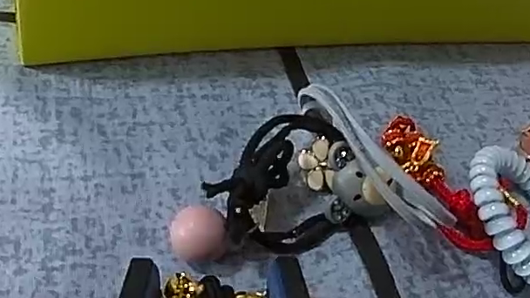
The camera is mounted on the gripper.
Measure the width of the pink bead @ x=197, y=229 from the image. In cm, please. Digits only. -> 1.4
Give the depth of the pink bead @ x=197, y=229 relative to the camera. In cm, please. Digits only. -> 13.1
